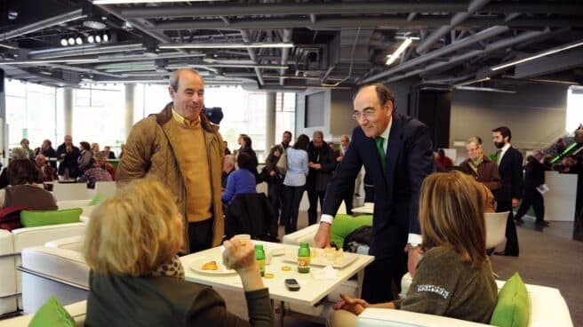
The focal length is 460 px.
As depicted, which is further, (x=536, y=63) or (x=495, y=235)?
(x=536, y=63)

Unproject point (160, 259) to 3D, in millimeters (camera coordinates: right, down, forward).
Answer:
(-356, 262, 1254)

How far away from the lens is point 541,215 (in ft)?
30.6

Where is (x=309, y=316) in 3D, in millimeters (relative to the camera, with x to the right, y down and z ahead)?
(133, 1119, 3367)

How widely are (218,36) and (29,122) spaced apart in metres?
10.1

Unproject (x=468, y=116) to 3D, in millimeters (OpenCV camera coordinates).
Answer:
(6367, -1676, 16562)

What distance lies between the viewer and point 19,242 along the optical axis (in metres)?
3.54

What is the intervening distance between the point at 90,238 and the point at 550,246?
24.3ft

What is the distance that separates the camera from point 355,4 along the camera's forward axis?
5.80 meters

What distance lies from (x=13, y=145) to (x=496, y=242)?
16682mm

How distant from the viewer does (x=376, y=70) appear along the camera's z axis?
1272 cm

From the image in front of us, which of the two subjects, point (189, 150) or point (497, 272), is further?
point (497, 272)

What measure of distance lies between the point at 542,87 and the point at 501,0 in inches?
504

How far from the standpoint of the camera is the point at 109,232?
1212 millimetres

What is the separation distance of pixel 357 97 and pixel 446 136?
41.8 feet

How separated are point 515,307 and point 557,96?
18.0 meters

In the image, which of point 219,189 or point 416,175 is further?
point 219,189

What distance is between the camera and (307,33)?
10.5m

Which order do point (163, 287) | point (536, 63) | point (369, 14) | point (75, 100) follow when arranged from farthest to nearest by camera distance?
1. point (75, 100)
2. point (536, 63)
3. point (369, 14)
4. point (163, 287)

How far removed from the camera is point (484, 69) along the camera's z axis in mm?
11375

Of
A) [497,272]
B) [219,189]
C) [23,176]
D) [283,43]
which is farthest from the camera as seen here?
[283,43]

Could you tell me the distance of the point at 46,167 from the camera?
8000 millimetres

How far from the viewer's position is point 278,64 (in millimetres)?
12102
